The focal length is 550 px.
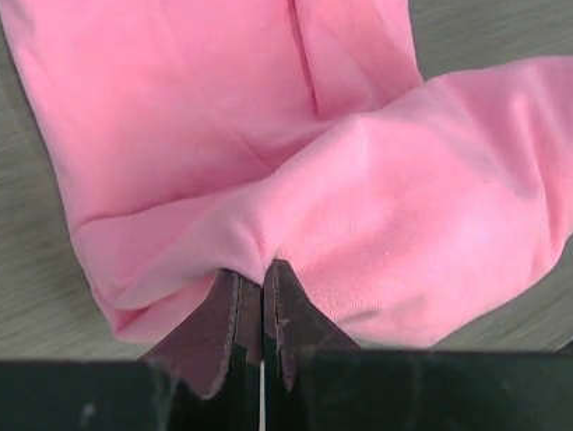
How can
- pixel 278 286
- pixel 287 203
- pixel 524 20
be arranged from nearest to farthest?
pixel 278 286 < pixel 287 203 < pixel 524 20

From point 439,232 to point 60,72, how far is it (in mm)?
181

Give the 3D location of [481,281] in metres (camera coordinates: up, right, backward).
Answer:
(-0.021, 0.063, -0.178)

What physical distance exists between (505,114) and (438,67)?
6.78 inches

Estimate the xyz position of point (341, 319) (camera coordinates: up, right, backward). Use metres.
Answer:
(-0.030, 0.016, -0.158)

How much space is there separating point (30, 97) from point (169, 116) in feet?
0.208

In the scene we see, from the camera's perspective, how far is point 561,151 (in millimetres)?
193

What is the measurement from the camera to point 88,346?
25.5cm

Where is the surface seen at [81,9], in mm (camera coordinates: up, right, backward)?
(95, -94, -247)

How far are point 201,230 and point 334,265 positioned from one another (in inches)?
1.57

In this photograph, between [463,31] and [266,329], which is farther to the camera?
[463,31]

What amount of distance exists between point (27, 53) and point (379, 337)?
0.193m

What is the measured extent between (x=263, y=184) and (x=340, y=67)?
6.36 inches

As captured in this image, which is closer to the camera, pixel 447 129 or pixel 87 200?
pixel 447 129

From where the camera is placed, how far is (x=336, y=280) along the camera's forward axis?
0.517 ft

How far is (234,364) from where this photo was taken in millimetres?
76

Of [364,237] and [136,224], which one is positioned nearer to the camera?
[364,237]

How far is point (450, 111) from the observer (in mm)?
192

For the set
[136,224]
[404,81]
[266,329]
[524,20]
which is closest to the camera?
[266,329]

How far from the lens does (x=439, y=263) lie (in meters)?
0.168

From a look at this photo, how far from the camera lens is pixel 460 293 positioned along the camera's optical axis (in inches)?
6.88

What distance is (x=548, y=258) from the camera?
19.3cm

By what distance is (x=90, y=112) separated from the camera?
250 mm
